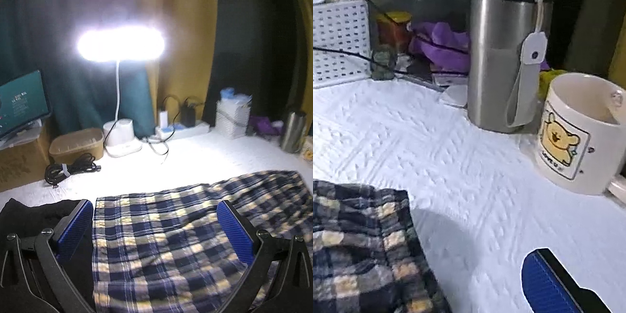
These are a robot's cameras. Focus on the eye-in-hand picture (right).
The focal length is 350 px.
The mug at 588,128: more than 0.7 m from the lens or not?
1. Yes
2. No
2
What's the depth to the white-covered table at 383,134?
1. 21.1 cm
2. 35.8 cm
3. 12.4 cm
2
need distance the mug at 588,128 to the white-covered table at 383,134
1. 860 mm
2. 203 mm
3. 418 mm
2
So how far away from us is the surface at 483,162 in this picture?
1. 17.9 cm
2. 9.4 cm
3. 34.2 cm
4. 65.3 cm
3
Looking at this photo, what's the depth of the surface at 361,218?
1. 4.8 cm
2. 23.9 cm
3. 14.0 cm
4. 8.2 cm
2
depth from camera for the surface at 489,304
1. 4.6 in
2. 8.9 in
2
